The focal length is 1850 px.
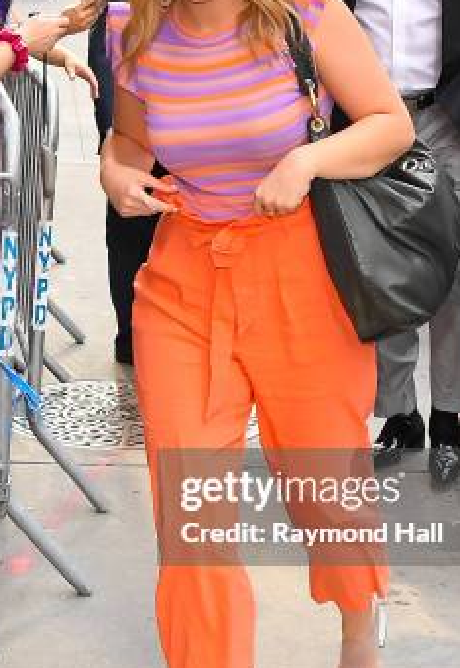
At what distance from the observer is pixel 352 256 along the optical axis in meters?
3.79

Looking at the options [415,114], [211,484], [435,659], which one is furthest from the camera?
[415,114]

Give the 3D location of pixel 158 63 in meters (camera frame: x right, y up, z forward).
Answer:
(-0.15, 0.55, 3.78)

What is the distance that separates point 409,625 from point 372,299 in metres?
1.34

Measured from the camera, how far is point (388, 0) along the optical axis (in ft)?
19.1

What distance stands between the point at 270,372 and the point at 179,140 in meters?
0.52

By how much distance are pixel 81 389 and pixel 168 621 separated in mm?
3527

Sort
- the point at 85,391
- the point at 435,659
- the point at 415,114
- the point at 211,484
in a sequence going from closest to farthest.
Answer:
the point at 211,484, the point at 435,659, the point at 415,114, the point at 85,391

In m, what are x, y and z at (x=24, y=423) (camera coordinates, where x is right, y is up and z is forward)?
(-0.74, -0.32, 6.66)

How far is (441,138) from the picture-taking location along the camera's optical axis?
587 cm

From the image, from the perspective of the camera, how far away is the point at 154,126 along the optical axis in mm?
3780

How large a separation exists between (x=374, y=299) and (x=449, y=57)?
219 cm

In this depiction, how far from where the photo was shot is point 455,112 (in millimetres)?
5808

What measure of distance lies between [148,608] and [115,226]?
2.65 m

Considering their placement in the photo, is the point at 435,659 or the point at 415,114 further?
the point at 415,114

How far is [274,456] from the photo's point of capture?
13.2 feet

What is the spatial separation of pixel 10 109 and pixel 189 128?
1508mm

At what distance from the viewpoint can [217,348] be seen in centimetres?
378

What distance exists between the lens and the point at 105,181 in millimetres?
3938

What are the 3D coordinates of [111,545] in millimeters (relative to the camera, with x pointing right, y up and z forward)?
(-346, -614, 5394)

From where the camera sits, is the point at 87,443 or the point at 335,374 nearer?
the point at 335,374

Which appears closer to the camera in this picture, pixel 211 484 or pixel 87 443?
pixel 211 484

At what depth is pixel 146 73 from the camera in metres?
3.79
